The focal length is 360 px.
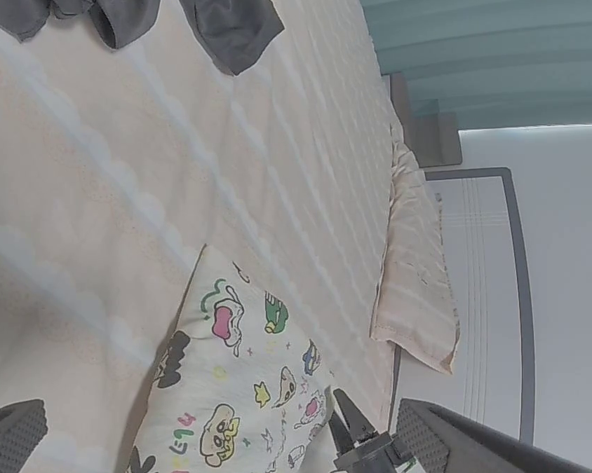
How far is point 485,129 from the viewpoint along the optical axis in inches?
66.93

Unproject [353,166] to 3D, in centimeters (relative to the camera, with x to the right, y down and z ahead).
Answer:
(11.6, -14.0, 73.3)

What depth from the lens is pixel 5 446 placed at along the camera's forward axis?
0.061 m

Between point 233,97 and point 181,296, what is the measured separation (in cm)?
19.1

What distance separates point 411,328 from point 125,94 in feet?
3.014

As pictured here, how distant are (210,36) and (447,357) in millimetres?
1109

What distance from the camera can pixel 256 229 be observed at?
1.182ft

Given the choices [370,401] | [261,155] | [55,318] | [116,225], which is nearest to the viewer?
[55,318]

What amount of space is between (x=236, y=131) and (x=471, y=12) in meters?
1.456

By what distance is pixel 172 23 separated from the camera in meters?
0.248

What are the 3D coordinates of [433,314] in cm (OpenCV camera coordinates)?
(39.6, 21.8, 101.9)

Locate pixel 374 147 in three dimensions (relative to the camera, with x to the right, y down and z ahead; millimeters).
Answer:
(210, -233, 956)

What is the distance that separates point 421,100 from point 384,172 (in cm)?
93.4

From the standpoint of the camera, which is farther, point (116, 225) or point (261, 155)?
point (261, 155)

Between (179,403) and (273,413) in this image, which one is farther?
(273,413)

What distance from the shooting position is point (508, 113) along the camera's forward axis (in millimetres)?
1627

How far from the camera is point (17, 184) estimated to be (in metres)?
0.142

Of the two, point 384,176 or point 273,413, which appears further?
point 384,176

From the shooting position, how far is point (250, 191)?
0.350 metres

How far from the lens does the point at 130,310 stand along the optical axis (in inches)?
8.25

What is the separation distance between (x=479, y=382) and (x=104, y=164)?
3.912 ft

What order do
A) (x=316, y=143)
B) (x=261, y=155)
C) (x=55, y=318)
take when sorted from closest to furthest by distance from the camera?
(x=55, y=318), (x=261, y=155), (x=316, y=143)

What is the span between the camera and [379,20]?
1391 mm
